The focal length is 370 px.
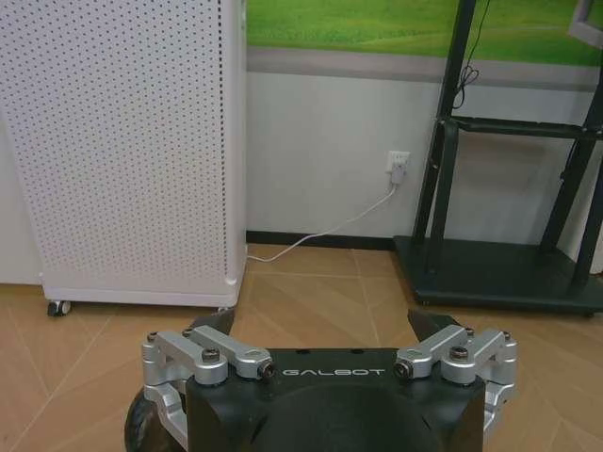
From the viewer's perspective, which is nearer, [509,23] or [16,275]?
[16,275]

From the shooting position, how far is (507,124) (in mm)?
1209

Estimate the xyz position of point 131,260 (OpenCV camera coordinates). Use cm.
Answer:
(-47.9, 7.9, 102.6)

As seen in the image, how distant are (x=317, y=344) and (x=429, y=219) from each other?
789mm

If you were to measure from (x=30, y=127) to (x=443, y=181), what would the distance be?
1.16 m

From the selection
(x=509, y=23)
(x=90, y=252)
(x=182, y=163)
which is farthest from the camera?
(x=509, y=23)

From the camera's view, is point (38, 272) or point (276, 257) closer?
point (38, 272)

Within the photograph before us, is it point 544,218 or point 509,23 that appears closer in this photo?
point 509,23

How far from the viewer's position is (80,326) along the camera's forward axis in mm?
1064

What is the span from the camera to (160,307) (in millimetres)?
1167

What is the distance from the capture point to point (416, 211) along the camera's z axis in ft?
5.09

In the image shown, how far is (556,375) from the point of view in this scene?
3.312 ft

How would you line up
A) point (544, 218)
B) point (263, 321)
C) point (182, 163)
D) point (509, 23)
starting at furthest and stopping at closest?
point (544, 218)
point (509, 23)
point (263, 321)
point (182, 163)

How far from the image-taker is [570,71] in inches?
52.12

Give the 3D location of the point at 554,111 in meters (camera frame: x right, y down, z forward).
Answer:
(0.943, -0.454, 1.385)

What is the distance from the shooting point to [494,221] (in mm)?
1576

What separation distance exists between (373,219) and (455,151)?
476 millimetres

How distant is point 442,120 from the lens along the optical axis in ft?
4.07

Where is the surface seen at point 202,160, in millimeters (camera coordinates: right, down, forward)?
(-251, -176, 915)

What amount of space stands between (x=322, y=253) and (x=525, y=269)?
0.77m

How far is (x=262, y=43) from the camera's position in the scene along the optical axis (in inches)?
50.66

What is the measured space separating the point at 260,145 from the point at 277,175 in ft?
0.45

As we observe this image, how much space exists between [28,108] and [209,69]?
0.44 metres
